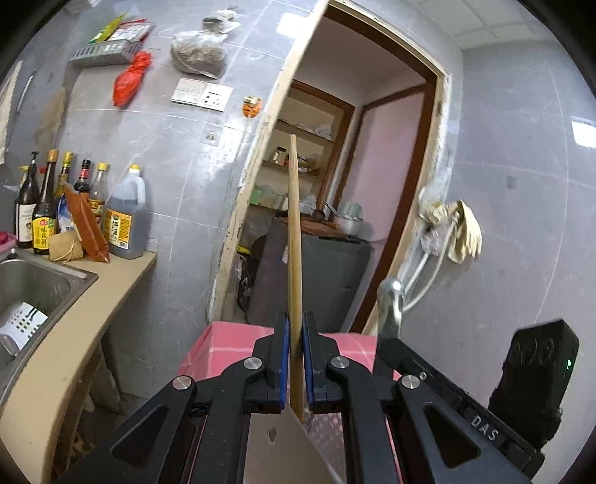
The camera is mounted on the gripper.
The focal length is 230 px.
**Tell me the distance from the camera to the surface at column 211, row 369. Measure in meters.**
0.305 m.

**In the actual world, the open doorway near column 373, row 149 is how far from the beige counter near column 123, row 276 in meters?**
1.724 m.

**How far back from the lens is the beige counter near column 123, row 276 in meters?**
0.425 m.

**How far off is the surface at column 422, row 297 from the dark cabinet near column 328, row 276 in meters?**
0.536 m.

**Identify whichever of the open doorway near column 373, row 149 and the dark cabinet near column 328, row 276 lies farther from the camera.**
The open doorway.

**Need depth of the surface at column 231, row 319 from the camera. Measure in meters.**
1.713 m.

